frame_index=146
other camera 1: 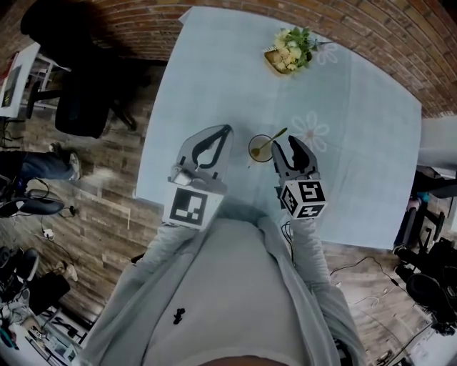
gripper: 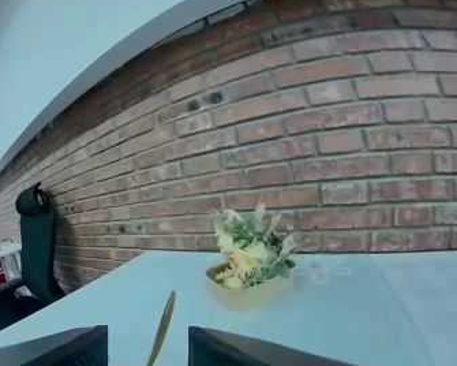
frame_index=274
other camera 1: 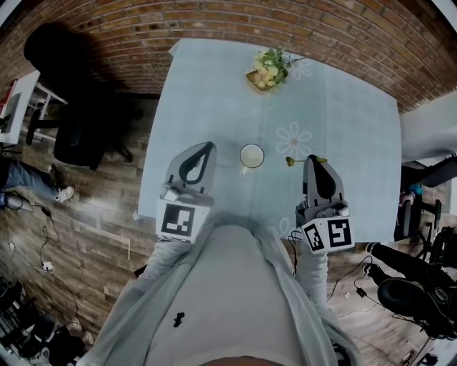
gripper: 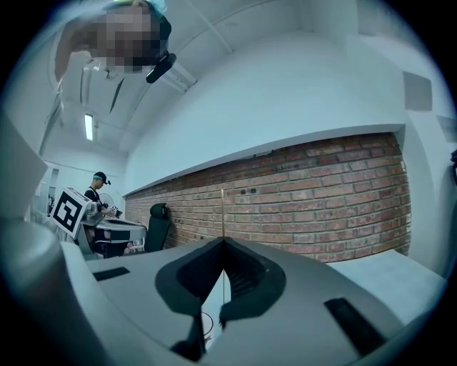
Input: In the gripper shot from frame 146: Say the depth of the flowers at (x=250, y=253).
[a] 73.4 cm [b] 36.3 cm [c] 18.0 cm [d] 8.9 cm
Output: [b]
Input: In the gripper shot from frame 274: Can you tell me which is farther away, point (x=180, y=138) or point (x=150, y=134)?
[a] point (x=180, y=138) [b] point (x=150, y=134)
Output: [b]
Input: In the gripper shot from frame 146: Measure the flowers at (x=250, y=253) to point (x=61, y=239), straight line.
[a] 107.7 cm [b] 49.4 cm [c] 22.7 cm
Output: [a]
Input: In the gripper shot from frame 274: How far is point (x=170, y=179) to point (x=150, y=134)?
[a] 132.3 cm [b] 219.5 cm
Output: [a]
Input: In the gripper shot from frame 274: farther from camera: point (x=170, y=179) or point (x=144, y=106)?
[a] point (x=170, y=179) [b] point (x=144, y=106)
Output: [b]
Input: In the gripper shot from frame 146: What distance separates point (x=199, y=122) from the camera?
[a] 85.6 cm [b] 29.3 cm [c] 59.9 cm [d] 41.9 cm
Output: [c]
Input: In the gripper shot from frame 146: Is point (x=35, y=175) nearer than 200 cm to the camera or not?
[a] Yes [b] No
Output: [a]
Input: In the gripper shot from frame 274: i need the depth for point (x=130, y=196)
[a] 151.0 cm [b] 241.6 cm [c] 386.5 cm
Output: [b]
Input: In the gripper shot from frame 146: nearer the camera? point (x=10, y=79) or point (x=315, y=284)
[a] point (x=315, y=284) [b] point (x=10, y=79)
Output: [a]
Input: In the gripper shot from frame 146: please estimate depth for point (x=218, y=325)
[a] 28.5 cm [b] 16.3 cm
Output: [a]
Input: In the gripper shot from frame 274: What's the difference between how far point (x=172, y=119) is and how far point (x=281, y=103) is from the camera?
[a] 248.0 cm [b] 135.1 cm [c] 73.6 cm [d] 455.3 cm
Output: [c]
